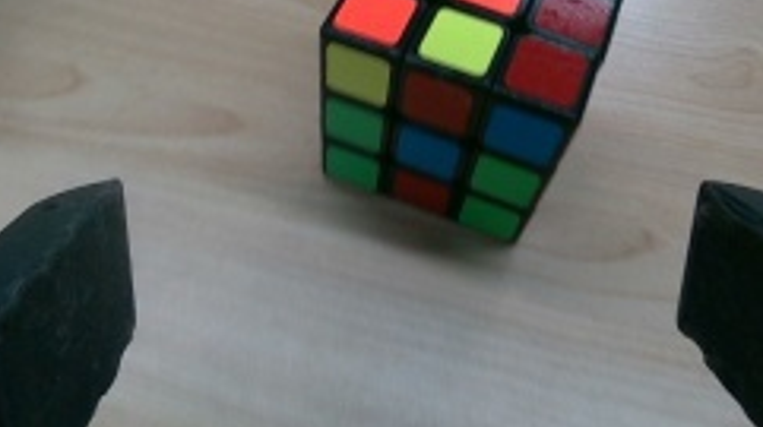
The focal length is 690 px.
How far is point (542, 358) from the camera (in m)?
0.17
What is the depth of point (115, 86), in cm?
20.3
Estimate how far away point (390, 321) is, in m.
0.17
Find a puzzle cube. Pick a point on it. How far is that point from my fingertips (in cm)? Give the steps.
Where the fingertips would meet: at (404, 213), depth ≈ 11.2 cm
Puzzle cube: at (463, 64), depth ≈ 14.4 cm
Ahead = object depth - fingertip depth = 14.4 - 11.2 = 3.2 cm
Right of the fingertips ≈ 1.5 cm
Down from the fingertips ≈ -2.9 cm
Distance = √(ahead² + right² + down²) = √(3.2² + 1.5² + (-2.9)²) = 4.6 cm
